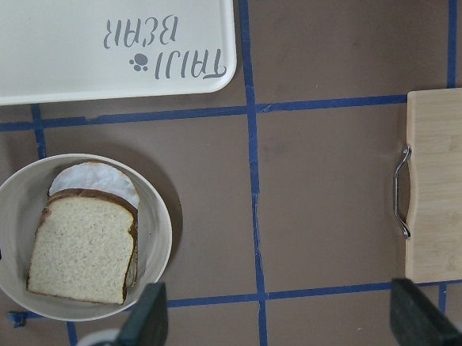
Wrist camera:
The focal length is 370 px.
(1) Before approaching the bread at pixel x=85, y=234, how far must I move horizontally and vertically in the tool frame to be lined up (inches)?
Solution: left by 7.5 inches, then down by 2.1 inches
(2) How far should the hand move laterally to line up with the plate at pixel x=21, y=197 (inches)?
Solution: left by 11.2 inches
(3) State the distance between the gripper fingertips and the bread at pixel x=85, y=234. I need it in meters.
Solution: 0.306 meters
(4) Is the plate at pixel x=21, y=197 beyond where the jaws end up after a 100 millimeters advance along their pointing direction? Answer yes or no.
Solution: yes
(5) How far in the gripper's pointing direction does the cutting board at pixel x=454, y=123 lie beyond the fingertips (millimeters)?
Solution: 277 millimeters
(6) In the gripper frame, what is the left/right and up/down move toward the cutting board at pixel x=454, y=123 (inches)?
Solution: right by 8.9 inches, then up by 2.6 inches
